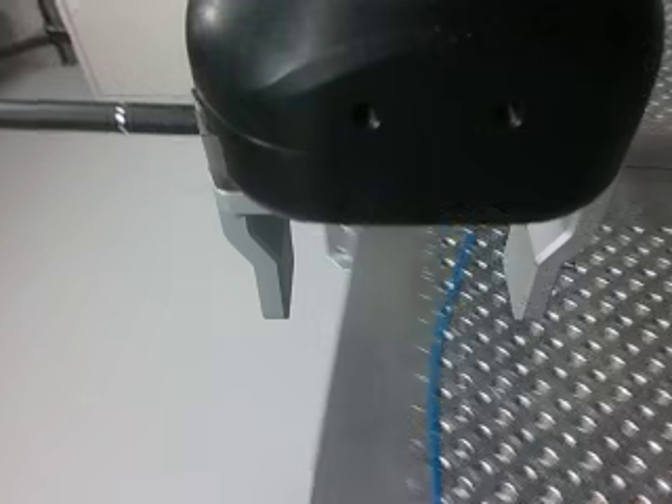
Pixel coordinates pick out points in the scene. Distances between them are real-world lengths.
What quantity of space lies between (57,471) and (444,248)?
0.92 metres

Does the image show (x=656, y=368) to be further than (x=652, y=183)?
No

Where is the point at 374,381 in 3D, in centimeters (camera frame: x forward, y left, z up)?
(34.6, -2.1, -7.1)

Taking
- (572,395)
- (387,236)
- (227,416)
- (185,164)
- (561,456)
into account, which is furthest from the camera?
(185,164)

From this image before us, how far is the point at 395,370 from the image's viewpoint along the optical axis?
349mm

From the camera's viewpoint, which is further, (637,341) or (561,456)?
(637,341)

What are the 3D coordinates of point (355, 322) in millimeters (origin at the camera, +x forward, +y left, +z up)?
(377, -12, -42)

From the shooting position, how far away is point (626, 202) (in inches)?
17.13

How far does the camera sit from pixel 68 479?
3.465ft

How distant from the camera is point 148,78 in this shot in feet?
6.21

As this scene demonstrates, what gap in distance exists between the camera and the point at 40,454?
1.09 metres

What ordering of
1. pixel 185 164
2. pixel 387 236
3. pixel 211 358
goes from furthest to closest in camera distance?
pixel 185 164, pixel 211 358, pixel 387 236

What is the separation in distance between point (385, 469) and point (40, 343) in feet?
3.81

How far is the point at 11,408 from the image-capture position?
1.17 meters

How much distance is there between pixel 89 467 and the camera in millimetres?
1073

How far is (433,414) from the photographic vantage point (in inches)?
12.87

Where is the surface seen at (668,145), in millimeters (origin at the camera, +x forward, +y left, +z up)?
(478, -251, 80)

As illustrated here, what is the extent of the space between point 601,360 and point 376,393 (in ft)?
0.41

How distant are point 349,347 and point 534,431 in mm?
109

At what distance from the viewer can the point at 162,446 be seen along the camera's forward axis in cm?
109.5

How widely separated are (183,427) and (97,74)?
1.22m

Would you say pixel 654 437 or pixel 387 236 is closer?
pixel 654 437

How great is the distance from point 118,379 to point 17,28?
1445 mm
